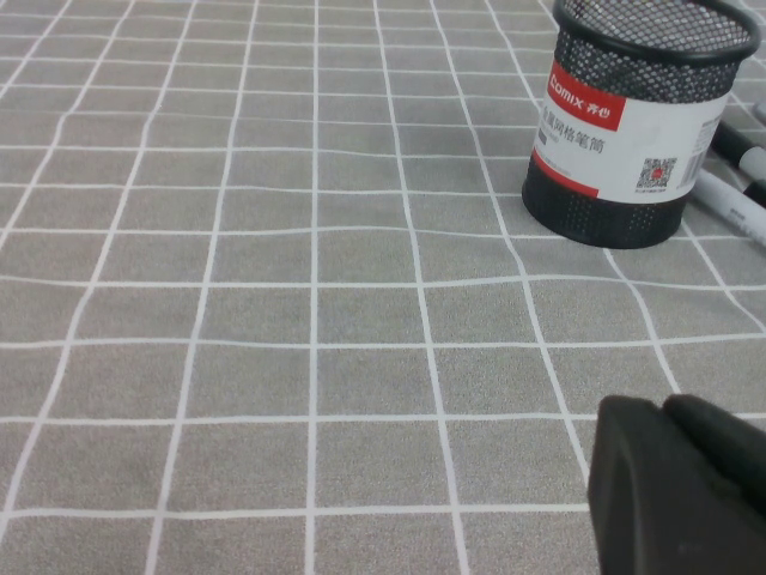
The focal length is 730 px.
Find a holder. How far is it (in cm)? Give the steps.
Pixel: (637, 114)
Edges: (544, 103), (715, 133)
Size in the image = √((715 - 544)² + (133 - 103)²) = 174 px
Actual size ≈ 7.4 cm
Distance = focal length × actual size / size in the image = 730 × 7.4 / 174 = 31.0 cm
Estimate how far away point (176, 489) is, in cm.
24.4
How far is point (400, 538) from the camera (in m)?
0.228
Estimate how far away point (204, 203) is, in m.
0.379
